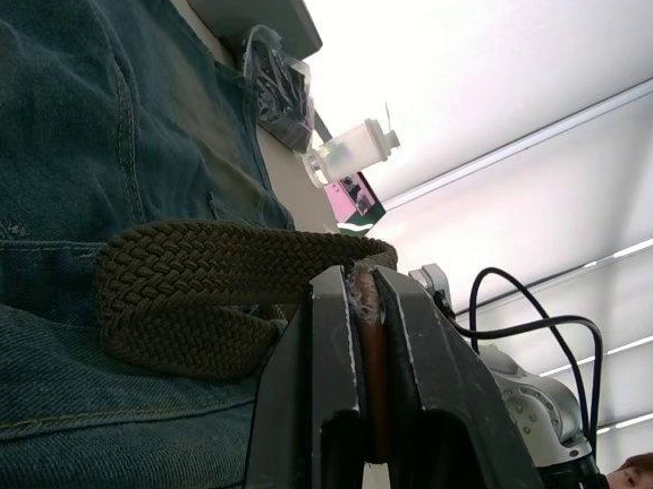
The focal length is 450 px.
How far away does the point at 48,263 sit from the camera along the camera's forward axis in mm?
149

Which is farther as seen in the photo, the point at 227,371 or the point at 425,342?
the point at 227,371

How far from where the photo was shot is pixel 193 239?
131 millimetres

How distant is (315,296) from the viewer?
3.06 inches

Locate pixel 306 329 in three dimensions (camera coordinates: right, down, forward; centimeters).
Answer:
(-0.3, 1.4, 7.3)

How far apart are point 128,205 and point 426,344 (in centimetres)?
19.5

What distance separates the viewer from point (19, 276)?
139 millimetres

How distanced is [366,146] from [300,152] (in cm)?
11.0

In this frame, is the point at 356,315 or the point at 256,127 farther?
the point at 256,127

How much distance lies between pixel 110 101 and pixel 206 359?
0.148 metres

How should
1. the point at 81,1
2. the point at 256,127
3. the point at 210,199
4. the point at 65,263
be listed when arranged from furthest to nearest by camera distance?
the point at 256,127 > the point at 210,199 > the point at 81,1 > the point at 65,263

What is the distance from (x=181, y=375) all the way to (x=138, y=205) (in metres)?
0.108

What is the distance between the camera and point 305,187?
641 mm

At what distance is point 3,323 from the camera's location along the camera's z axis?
0.369ft

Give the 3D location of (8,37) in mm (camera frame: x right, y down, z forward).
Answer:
(-130, -84, 180)

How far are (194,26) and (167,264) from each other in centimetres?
43.7

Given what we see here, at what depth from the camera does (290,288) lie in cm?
14.0

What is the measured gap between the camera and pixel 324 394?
60 millimetres

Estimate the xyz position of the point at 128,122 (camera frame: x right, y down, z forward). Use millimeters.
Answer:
(-108, -66, 241)

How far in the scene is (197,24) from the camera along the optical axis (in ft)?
1.623

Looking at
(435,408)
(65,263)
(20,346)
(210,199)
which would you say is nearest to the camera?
(435,408)

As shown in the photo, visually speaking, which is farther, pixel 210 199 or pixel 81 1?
pixel 210 199

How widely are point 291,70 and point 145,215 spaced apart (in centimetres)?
41.3
